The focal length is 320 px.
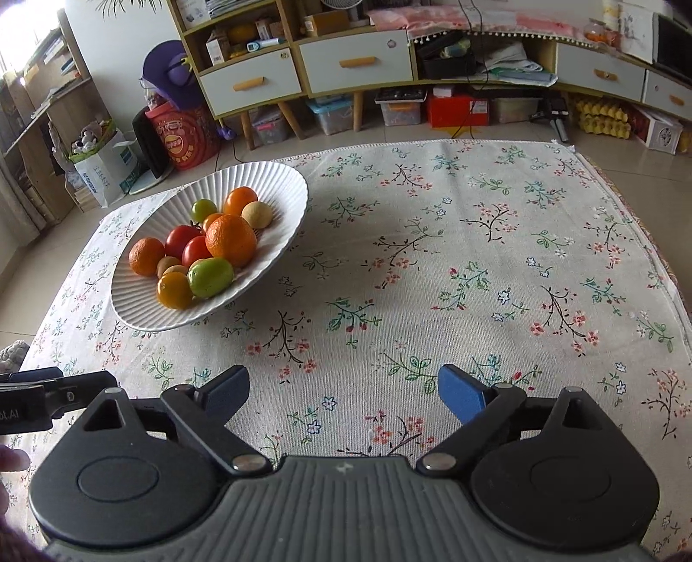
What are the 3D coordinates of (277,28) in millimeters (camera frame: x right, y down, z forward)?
(-240, -966, 857)

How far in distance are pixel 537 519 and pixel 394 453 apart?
139 mm

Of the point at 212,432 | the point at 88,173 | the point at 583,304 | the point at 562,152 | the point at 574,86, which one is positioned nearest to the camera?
the point at 212,432

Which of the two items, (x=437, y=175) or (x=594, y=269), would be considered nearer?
(x=594, y=269)

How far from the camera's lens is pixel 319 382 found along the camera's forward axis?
200mm

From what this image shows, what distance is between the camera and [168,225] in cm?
30.9

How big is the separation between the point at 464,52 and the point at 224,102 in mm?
867

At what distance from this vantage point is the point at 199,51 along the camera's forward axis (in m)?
0.845

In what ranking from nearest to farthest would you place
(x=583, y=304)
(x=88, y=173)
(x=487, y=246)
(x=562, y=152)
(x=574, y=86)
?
(x=583, y=304), (x=487, y=246), (x=562, y=152), (x=574, y=86), (x=88, y=173)

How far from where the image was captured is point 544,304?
0.642 feet

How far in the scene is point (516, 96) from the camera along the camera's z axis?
0.881 m

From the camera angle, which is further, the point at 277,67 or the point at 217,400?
the point at 277,67

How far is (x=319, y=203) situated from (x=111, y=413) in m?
0.281

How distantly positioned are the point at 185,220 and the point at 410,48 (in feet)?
3.122

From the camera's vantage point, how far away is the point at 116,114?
3.928ft

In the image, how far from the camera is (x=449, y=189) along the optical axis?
0.293 meters

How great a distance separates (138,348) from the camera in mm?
250

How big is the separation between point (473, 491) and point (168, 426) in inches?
3.14

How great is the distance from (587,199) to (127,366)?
0.471 meters

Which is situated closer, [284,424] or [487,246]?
[284,424]

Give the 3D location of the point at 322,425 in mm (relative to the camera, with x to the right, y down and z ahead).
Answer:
(-12, 80, 183)

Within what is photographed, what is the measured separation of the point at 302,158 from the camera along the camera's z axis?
37.5 cm

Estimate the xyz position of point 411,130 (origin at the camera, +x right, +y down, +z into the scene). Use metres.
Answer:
(0.250, -0.594, 1.048)
